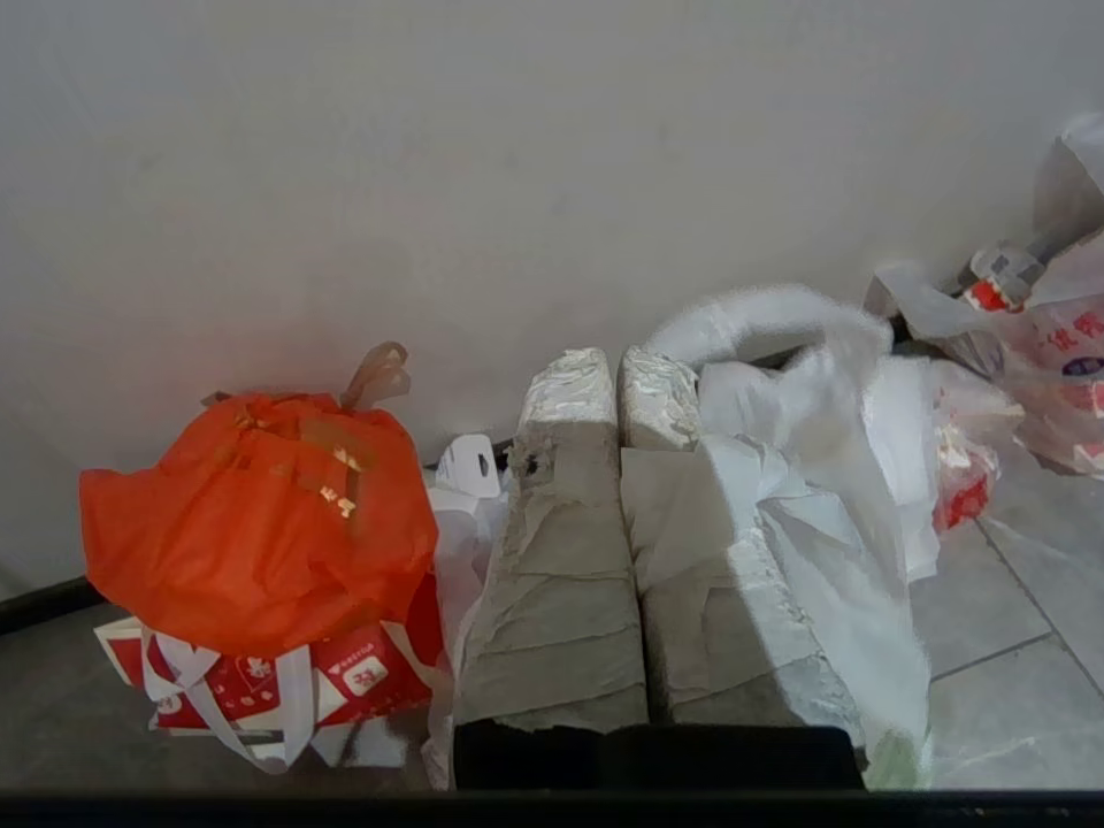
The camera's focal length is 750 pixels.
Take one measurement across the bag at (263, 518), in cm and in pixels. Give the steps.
True span ≈ 19.9 cm
Edge pixels: (226, 396), (302, 645)
Apparent span = √((302 - 226)² + (645 - 396)²) = 260 px
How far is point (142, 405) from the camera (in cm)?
60.3
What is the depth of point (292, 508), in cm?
51.7
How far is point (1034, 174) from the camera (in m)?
0.74
